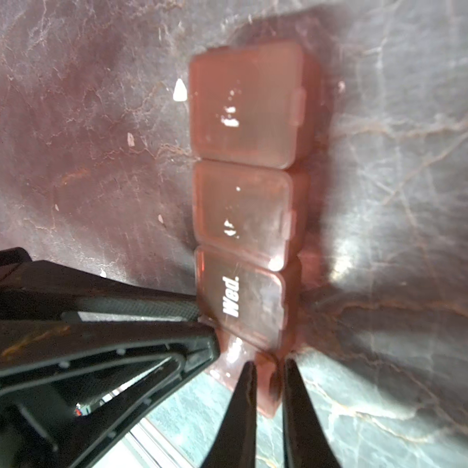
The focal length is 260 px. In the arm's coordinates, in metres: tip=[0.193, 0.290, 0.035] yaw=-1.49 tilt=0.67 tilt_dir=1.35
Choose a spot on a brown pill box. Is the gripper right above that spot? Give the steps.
Brown pill box: pixel (248, 202)
Going straight down, the gripper lands at: (263, 377)
Offset right in the image ≈ -0.004 m
Offset up in the image ≈ 0.060 m
Image right, in the arm's axes = (cos(yaw), sin(yaw)) = (cos(-1.49), sin(-1.49)) = (0.081, -0.997)
Image up, in the arm's axes = (-sin(yaw), cos(yaw)) = (0.997, 0.081)
Move = offset right × image right + offset up × image up = -0.004 × (0.081, -0.997) + 0.060 × (0.997, 0.081) = (0.059, 0.009) m
New position = tip + move = (0.193, 0.290) + (0.059, 0.009) = (0.252, 0.299) m
Distance to move = √(0.059² + 0.009²) = 0.060 m
Lined up (within 0.02 m)? 0.060 ≥ 0.02, so no
